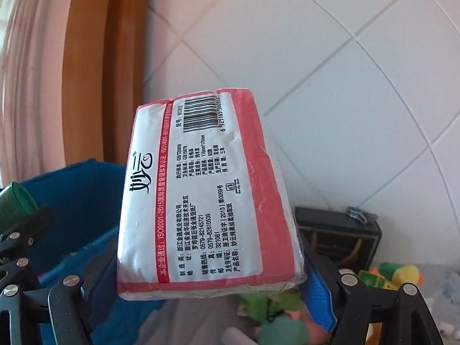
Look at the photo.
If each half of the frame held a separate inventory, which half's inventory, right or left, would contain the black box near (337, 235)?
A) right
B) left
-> A
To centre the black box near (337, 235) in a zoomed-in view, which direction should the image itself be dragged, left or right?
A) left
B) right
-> A
